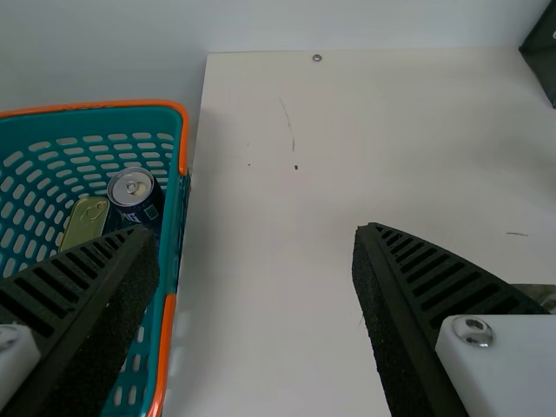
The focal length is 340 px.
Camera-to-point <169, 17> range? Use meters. 0.481 m
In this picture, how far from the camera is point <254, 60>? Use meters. 0.518 m
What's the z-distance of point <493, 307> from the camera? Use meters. 0.077 m
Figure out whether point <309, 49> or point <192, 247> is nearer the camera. Point <192, 247>
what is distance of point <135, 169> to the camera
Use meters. 0.404 m
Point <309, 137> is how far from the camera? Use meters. 0.442 m
